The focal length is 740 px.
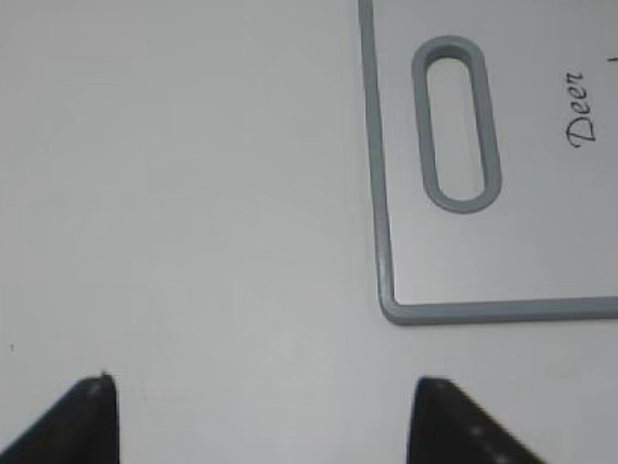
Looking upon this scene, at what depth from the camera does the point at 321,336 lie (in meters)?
0.383

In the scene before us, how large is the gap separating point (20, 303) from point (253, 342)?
13.7cm

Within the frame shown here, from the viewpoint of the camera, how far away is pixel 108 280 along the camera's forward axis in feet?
1.339

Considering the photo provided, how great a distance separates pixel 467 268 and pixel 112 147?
217 mm

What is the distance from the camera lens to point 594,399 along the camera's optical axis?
1.179 feet

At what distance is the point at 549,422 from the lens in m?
0.357

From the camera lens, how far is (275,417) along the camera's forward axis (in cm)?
37.1

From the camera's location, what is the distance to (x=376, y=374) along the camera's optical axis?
0.373 m

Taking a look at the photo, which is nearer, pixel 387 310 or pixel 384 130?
pixel 387 310

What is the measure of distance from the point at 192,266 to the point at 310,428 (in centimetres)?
10.8

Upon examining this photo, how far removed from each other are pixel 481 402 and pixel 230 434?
0.404 feet

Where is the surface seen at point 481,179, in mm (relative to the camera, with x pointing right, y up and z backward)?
(91, 28, -403)

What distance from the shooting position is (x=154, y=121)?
44.2cm

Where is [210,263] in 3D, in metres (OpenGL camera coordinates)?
(-0.054, -0.017, -0.405)

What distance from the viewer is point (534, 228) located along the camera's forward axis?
388mm

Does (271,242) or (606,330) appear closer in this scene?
(606,330)

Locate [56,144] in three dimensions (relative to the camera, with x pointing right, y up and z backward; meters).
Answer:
(-0.154, 0.054, -0.444)

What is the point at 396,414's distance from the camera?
1.199 feet

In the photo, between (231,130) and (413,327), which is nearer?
(413,327)

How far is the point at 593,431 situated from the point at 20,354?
0.959 feet

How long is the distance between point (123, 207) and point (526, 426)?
243 millimetres
